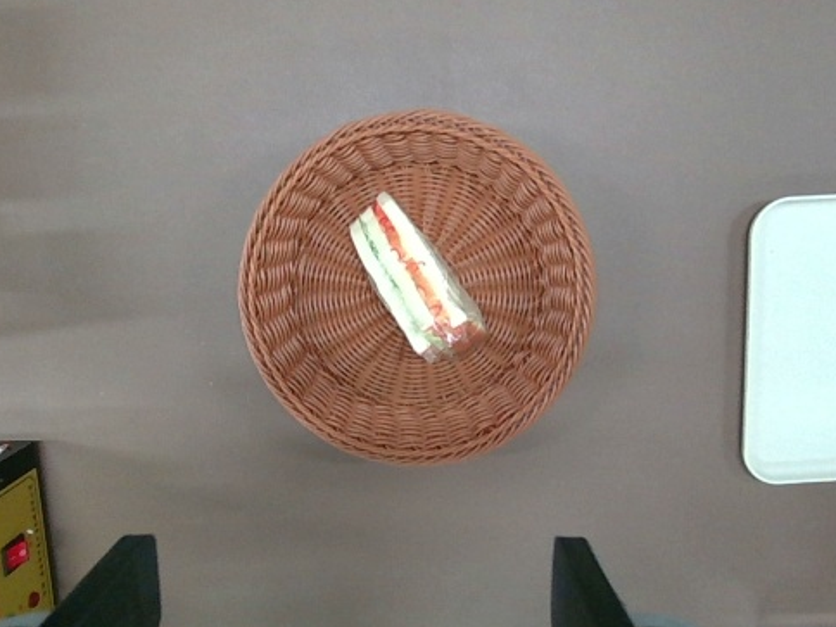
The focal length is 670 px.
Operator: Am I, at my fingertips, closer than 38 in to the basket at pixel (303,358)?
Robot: Yes.
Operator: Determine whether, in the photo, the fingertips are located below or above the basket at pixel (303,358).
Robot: Below.
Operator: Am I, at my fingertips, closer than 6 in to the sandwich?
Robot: No.
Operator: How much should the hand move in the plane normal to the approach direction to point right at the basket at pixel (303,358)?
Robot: 3.2 in left, 1.7 in down.
